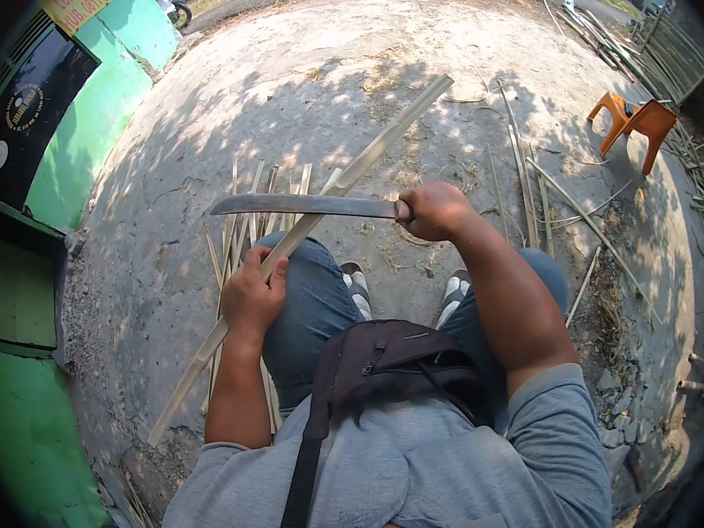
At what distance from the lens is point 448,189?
1.217 ft

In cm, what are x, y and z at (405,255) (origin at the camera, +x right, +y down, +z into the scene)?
(16.0, -2.4, 79.6)

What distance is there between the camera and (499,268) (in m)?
0.295

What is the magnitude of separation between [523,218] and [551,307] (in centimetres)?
62.6

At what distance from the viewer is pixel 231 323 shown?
0.354 meters

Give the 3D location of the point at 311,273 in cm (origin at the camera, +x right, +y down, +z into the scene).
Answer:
(-6.3, 1.4, 41.6)

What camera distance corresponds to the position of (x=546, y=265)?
1.084 ft

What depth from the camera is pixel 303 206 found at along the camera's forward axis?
0.383m

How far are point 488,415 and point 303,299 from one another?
0.333 metres

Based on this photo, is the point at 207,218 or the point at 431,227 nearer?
the point at 431,227

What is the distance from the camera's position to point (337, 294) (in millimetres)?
435

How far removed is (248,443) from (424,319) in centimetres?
57.7

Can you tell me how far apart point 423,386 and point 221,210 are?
362 mm

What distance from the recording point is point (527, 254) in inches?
14.01

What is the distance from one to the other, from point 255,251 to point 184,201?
33.83 inches

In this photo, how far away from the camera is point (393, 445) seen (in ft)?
0.795

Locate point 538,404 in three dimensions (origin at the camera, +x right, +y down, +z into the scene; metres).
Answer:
(0.202, 0.153, 0.213)

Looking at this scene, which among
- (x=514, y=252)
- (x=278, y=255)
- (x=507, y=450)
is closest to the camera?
(x=507, y=450)

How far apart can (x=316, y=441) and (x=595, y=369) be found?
0.974 m

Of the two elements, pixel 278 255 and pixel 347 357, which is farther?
pixel 278 255

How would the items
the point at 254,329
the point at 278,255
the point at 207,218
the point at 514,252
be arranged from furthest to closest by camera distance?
1. the point at 207,218
2. the point at 278,255
3. the point at 254,329
4. the point at 514,252

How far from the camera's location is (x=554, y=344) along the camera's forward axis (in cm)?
24.5

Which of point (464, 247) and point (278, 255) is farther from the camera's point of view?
point (278, 255)
